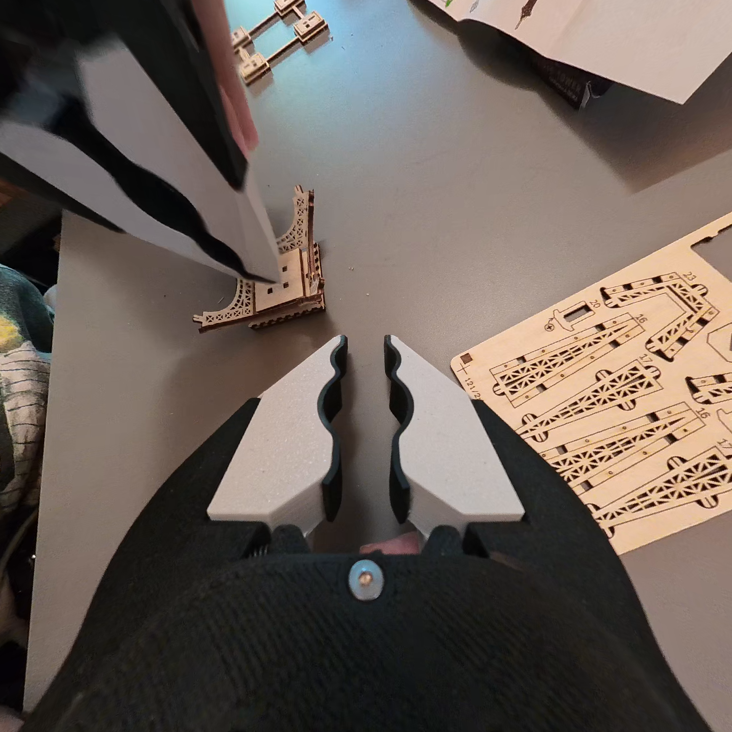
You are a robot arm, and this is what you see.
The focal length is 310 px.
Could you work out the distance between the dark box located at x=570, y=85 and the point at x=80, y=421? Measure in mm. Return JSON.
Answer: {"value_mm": 355}
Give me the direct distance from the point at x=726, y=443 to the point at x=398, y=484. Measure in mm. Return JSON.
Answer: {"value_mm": 123}
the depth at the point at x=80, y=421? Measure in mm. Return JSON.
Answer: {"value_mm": 206}
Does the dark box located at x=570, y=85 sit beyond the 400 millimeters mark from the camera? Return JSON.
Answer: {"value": false}
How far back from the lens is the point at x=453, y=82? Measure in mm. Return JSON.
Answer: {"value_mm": 199}
